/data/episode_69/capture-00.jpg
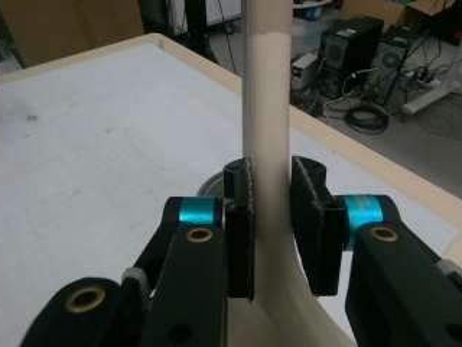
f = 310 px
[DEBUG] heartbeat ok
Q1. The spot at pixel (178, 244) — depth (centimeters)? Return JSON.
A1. {"result_cm": 6.5}

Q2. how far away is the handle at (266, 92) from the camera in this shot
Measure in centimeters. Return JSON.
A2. {"result_cm": 10.5}

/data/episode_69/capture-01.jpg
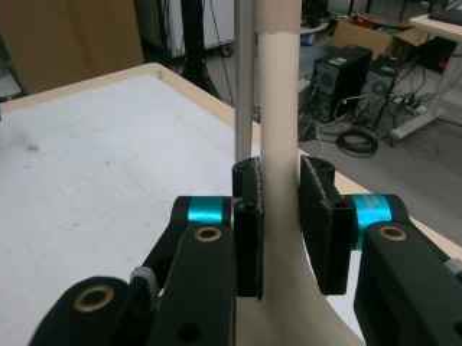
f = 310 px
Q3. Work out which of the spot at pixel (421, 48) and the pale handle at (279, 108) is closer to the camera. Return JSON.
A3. {"result": "pale handle at (279, 108)"}

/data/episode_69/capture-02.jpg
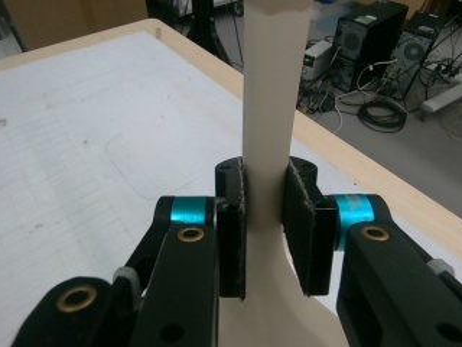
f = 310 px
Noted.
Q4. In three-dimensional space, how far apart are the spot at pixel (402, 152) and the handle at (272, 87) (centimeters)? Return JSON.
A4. {"result_cm": 151.5}

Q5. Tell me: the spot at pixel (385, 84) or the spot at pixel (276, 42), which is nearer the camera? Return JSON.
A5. {"result": "spot at pixel (276, 42)"}

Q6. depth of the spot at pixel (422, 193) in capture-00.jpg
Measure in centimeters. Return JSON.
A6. {"result_cm": 44.6}

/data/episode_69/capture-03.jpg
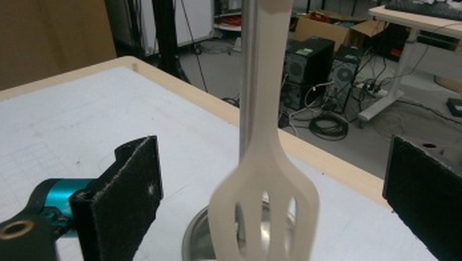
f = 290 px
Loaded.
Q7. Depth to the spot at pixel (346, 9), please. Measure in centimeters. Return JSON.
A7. {"result_cm": 298.3}

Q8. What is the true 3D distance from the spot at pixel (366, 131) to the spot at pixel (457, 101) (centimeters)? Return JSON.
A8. {"result_cm": 75.2}

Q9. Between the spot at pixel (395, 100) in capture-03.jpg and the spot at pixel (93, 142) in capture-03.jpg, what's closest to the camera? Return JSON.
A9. {"result": "spot at pixel (93, 142) in capture-03.jpg"}

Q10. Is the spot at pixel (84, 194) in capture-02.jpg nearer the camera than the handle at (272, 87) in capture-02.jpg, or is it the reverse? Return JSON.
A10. {"result": "handle at (272, 87) in capture-02.jpg"}

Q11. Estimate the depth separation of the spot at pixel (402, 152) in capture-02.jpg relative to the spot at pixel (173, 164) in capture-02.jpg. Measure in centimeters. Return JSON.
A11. {"result_cm": 97.1}

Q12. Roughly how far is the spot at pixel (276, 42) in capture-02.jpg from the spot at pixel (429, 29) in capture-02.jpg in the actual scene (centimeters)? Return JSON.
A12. {"result_cm": 175.3}

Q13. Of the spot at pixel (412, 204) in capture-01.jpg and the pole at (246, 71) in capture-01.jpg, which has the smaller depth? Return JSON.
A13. {"result": "pole at (246, 71) in capture-01.jpg"}

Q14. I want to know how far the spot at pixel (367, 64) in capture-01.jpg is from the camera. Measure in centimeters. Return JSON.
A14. {"result_cm": 180.5}

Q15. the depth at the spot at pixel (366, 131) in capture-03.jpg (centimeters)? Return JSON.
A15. {"result_cm": 166.9}

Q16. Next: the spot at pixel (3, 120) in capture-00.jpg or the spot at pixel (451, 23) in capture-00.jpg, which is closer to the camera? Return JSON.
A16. {"result": "spot at pixel (3, 120) in capture-00.jpg"}

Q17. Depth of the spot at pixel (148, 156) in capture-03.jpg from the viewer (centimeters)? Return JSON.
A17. {"result_cm": 9.3}

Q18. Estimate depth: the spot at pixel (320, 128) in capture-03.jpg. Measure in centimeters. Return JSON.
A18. {"result_cm": 166.4}

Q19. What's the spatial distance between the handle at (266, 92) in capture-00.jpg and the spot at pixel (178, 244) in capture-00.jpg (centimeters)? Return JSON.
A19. {"result_cm": 6.2}

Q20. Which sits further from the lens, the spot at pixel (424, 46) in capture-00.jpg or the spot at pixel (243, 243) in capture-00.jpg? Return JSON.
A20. {"result": "spot at pixel (424, 46) in capture-00.jpg"}

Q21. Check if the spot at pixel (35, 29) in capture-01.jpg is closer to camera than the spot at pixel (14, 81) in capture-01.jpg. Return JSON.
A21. {"result": true}

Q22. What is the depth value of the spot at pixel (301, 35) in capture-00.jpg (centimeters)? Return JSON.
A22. {"result_cm": 254.4}

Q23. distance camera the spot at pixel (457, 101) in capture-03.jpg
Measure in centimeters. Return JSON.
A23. {"result_cm": 185.5}

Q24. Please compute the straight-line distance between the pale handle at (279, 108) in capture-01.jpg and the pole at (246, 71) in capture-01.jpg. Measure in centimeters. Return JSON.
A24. {"result_cm": 19.0}

